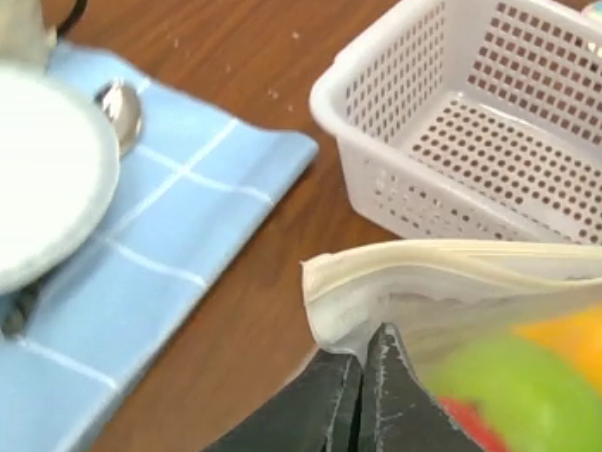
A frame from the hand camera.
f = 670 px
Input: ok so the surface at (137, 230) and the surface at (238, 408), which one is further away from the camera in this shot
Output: surface at (137, 230)
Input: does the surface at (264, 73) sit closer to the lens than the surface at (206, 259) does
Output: No
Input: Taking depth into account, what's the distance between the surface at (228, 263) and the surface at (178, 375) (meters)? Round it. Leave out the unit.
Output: 0.08
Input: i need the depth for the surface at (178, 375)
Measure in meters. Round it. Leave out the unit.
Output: 0.41
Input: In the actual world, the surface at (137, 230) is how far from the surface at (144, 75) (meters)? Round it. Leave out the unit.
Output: 0.17
